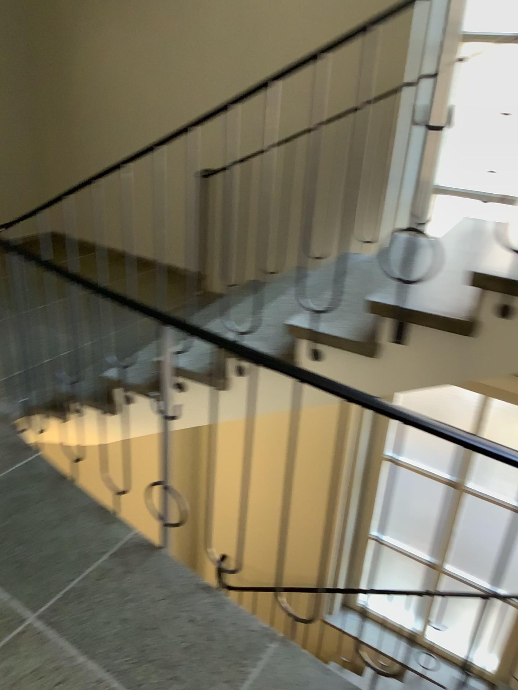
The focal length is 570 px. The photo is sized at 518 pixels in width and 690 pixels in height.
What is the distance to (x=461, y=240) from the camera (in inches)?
104

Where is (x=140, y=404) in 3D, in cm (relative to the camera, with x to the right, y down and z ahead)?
(-55, 31, 268)

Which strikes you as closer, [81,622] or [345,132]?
[81,622]

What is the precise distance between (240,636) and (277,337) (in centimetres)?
111

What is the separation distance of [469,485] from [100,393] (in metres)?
2.96

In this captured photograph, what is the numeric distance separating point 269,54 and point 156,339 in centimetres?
216

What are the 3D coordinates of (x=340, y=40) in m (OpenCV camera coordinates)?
(0.51, -1.84, 3.56)

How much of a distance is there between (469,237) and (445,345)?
969 millimetres

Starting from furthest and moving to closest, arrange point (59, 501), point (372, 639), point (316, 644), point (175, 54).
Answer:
point (175, 54)
point (59, 501)
point (316, 644)
point (372, 639)

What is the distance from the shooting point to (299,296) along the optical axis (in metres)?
2.79

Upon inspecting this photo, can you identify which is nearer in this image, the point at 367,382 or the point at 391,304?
the point at 391,304

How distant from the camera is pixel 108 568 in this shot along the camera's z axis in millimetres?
1966

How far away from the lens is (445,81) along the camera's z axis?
129 inches

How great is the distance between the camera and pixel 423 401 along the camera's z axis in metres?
2.08

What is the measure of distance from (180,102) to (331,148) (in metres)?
1.31

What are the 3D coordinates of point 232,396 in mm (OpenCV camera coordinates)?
(-109, 247, 2410)

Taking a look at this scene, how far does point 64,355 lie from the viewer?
3340 mm

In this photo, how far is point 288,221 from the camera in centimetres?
411

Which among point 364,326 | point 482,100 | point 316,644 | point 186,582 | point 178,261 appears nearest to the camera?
point 316,644

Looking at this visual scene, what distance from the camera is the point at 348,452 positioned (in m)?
4.52

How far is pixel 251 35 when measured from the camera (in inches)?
153

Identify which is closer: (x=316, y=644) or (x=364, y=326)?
(x=316, y=644)

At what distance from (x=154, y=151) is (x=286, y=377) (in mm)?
3027
